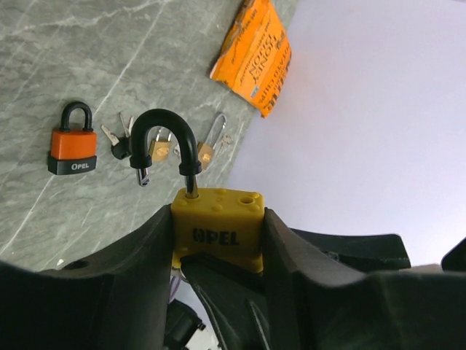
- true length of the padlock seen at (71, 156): 7.1 centimetres
